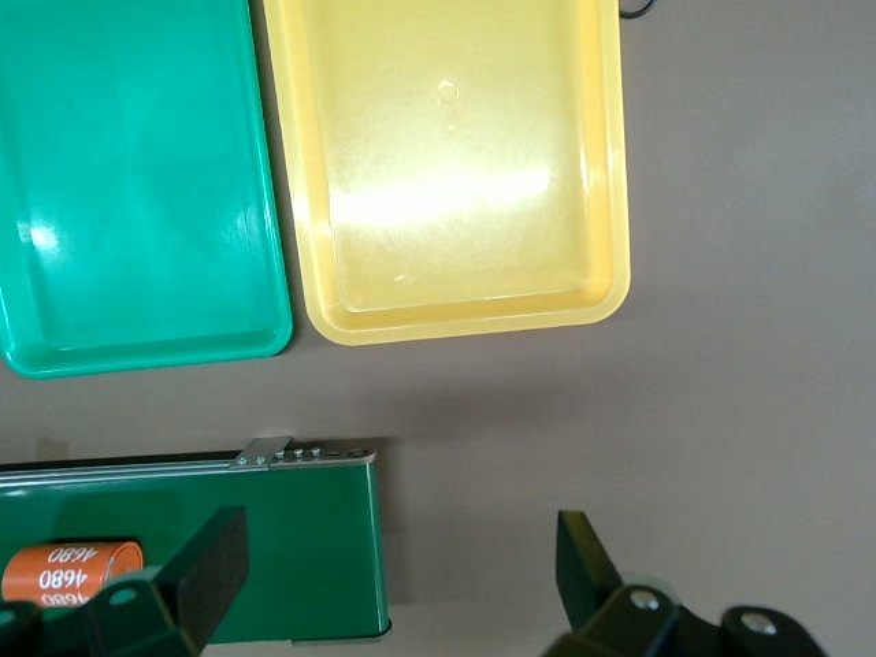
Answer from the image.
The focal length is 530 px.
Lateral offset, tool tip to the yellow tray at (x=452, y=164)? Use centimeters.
2 centimeters to the right, more or less.
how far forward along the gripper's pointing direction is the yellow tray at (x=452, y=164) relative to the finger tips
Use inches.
About 12 inches along the axis.
